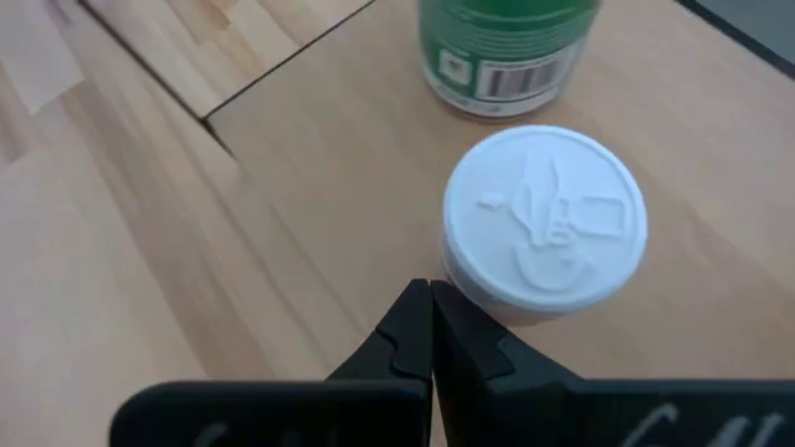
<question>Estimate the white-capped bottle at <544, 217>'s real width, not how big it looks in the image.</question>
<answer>I'd estimate 0.05 meters.</answer>
